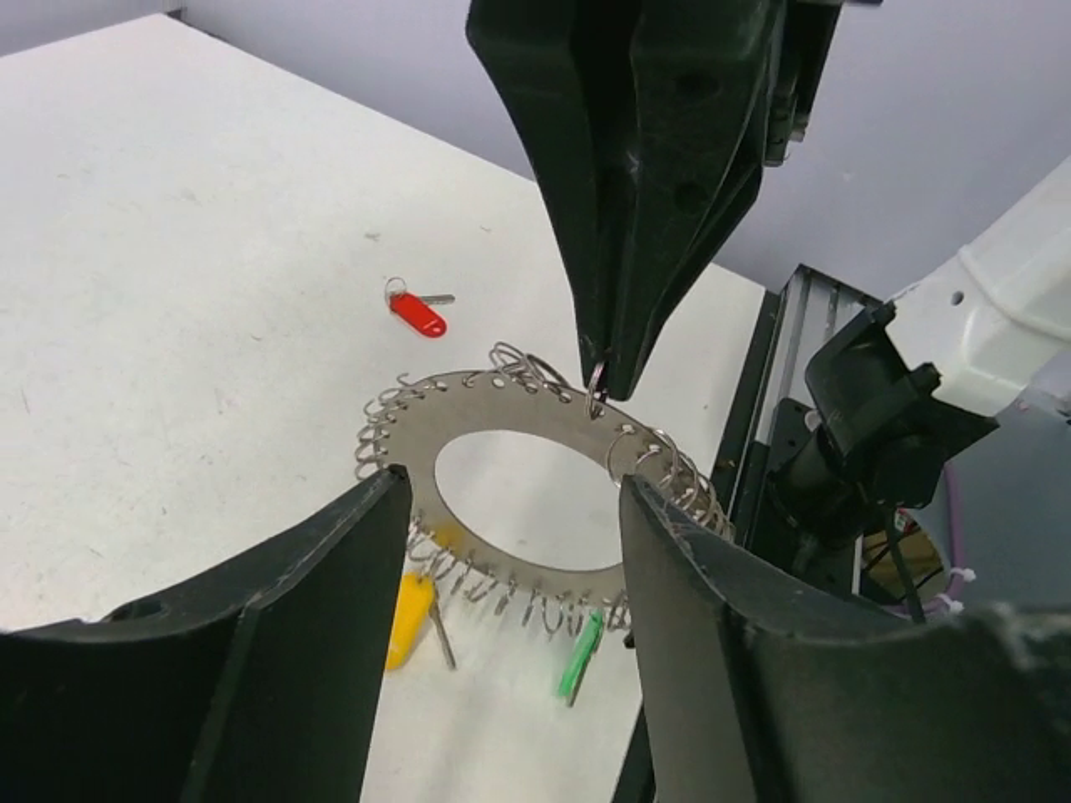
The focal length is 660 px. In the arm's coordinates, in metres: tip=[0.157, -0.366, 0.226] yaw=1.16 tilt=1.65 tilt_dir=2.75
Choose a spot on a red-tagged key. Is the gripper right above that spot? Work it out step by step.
Red-tagged key: at (407, 305)
Where the gripper would land: (407, 755)
Error right in the image ≈ -0.043 m
Error up in the image ≈ 0.297 m
Image right, in the arm's axes = (cos(yaw), sin(yaw)) = (cos(1.16), sin(1.16)) = (0.399, 0.917)
Image up, in the arm's axes = (-sin(yaw), cos(yaw)) = (-0.917, 0.399)
Move = error right × image right + error up × image up = -0.043 × (0.399, 0.917) + 0.297 × (-0.917, 0.399) = (-0.290, 0.079) m
Target = tip + move = (0.157, -0.366) + (-0.290, 0.079) = (-0.133, -0.287) m
Distance to move = √((-0.290)² + 0.079²) = 0.301 m
Lined up (within 0.02 m)? 0.301 ≥ 0.02, so no
